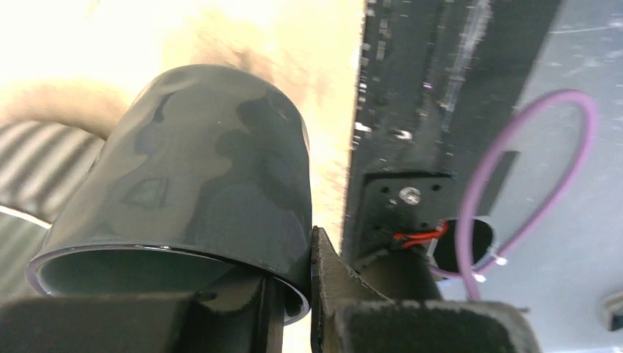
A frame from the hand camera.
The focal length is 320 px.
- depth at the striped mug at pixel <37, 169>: 5.9 inches
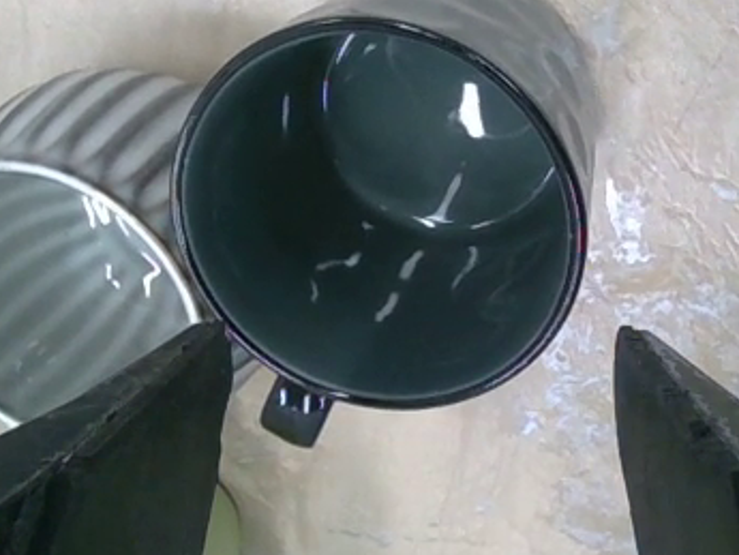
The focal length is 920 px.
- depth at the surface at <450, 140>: 10.4 inches
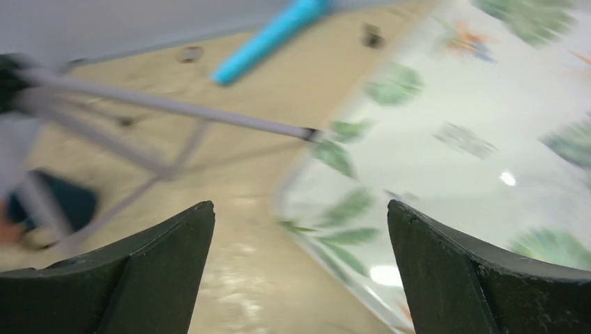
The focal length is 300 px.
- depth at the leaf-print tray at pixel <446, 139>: 14.0 inches
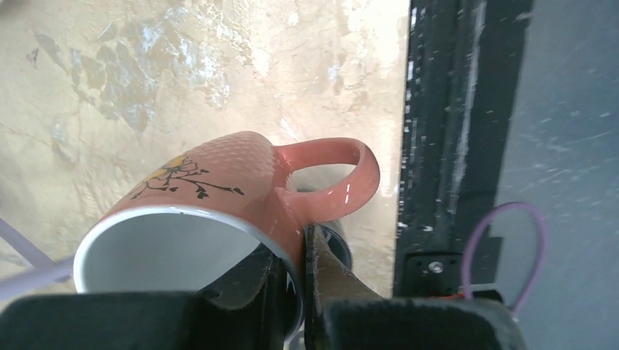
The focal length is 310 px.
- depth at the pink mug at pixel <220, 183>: 4.3 inches
